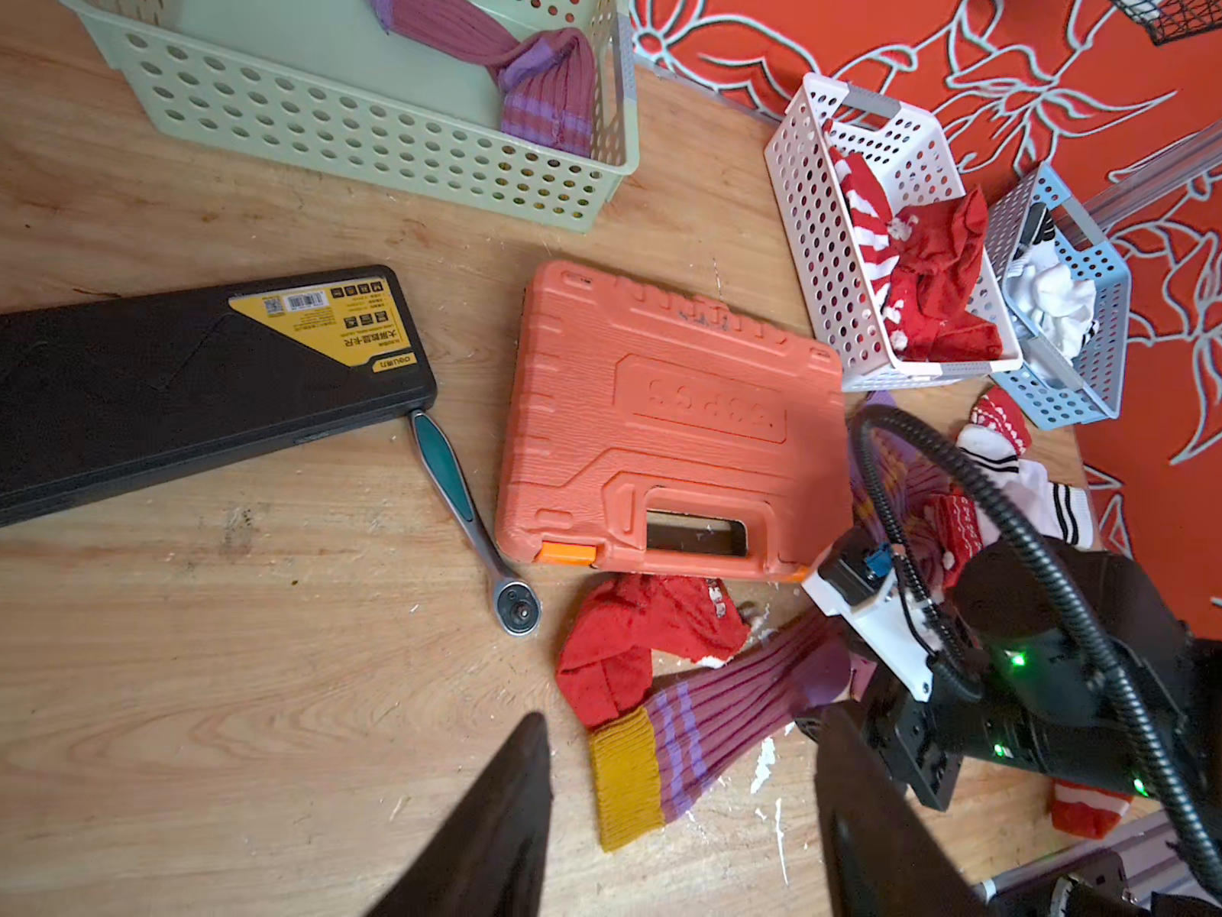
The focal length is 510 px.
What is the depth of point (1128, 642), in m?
0.19
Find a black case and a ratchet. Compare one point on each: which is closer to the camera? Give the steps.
Black case: pixel (161, 380), depth ≈ 26.1 cm
Ratchet: pixel (470, 510), depth ≈ 32.4 cm
Depths: 26.1 < 32.4
Closer: black case
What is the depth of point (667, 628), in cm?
35.6
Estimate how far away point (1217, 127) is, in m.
0.65
